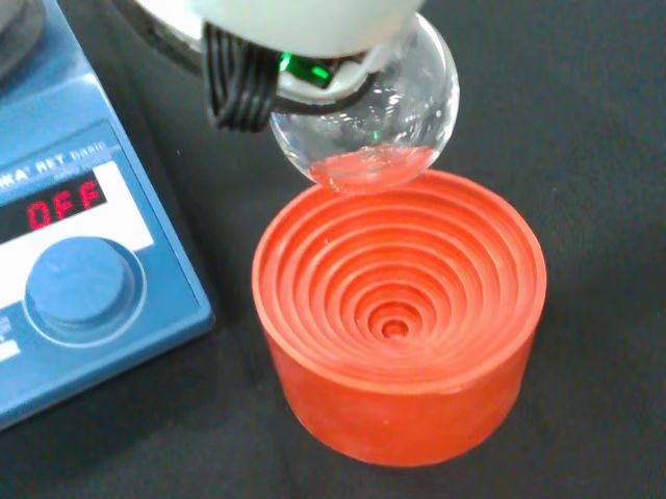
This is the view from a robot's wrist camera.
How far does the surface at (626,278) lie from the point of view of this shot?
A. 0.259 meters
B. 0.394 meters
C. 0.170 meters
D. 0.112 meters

A. 0.259 meters

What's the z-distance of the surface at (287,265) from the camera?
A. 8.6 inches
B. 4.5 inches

A. 8.6 inches

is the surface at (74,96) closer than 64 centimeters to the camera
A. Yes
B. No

A. Yes

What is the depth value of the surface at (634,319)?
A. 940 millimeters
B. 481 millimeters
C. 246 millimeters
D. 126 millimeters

C. 246 millimeters

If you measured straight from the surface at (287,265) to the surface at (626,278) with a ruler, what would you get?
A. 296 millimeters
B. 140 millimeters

B. 140 millimeters

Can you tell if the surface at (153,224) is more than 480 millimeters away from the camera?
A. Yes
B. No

B. No

